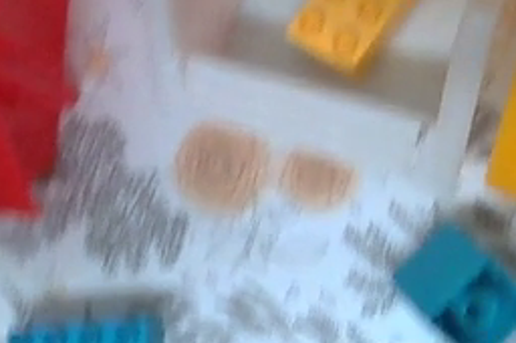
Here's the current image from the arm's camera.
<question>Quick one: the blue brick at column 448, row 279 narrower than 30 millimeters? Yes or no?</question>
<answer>No</answer>
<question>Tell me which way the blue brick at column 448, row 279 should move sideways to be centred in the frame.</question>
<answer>Left</answer>
